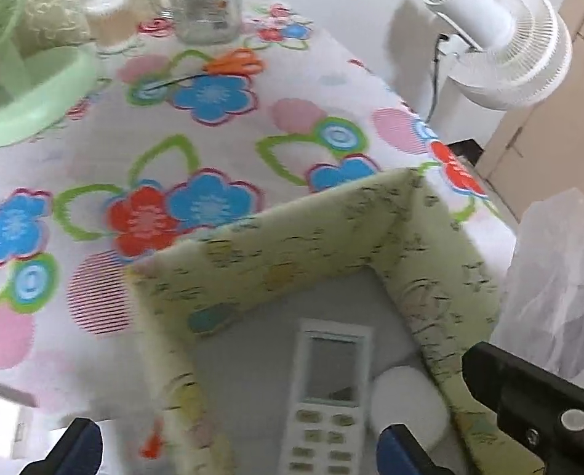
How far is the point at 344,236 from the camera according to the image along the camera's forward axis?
7.80 inches

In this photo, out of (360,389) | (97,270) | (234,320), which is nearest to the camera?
(360,389)

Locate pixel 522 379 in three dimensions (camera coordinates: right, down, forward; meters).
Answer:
(0.061, 0.032, 0.079)

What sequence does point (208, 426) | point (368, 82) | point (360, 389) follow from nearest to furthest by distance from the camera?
point (208, 426) < point (360, 389) < point (368, 82)

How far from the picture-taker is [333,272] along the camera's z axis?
9.17 inches

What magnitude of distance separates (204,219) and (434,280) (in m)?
0.17

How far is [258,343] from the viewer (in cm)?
22.3

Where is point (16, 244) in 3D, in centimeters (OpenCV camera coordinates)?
(-22.7, -0.6, 25.7)

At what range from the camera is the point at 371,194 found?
180mm

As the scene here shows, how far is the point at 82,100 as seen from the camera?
35.1 centimetres

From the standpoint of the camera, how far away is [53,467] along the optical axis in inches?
2.58

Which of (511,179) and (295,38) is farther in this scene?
(511,179)

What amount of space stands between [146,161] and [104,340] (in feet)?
0.52

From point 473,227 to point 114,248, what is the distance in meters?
0.29

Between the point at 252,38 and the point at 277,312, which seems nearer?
the point at 277,312

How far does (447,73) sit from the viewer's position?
629 millimetres

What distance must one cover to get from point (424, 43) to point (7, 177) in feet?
2.79

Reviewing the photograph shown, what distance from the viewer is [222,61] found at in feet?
1.27

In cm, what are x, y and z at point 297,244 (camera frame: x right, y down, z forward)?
(0.3, 0.4, 18.3)

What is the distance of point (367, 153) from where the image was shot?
32.6 centimetres

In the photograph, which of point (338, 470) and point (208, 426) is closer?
point (208, 426)

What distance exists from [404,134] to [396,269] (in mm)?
182

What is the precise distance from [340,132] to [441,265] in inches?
7.61
